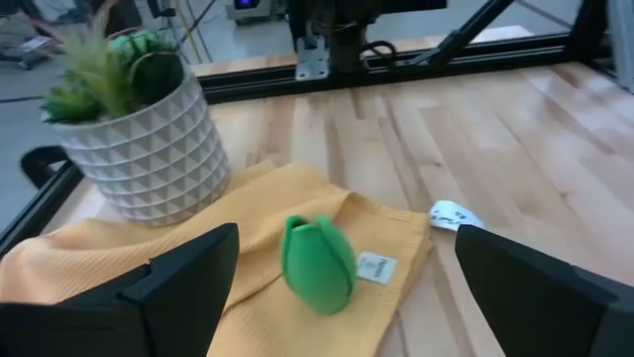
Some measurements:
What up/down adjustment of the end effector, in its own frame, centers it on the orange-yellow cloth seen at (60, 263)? 0.089 m down.
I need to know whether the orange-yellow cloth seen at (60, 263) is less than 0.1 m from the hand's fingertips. No.
